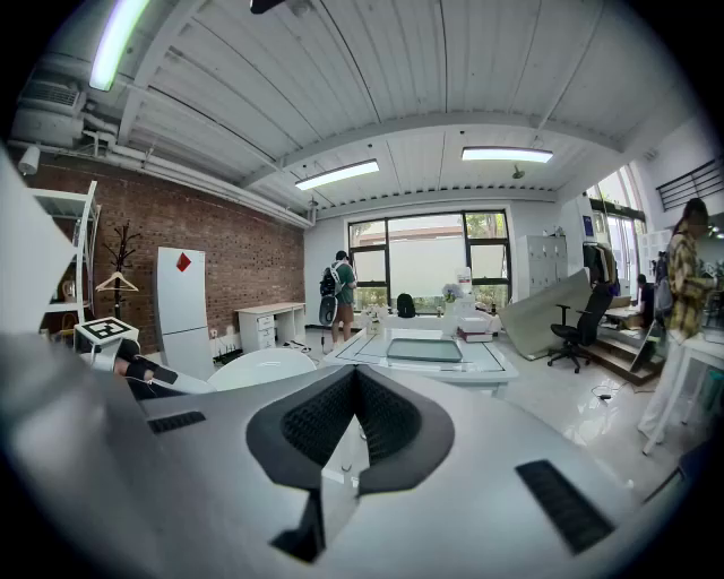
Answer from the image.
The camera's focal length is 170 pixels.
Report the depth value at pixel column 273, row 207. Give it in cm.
Estimated at 287.4 centimetres.
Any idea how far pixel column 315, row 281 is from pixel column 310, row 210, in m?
It comes to 1.779 metres.
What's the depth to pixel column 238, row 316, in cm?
I'd estimate 255.1 centimetres.
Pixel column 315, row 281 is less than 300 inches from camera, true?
yes
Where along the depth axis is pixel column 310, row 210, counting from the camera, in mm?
I'd say 3993 millimetres.
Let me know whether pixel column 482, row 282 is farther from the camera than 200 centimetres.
yes
